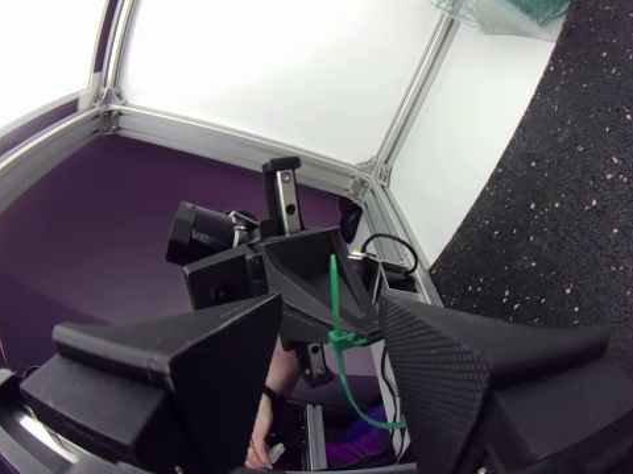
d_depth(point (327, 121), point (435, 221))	20 centimetres
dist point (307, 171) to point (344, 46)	32 centimetres
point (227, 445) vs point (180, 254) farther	point (180, 254)
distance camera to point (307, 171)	72 centimetres
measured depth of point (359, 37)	57 centimetres
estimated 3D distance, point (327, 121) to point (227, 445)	72 centimetres
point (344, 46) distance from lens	58 centimetres
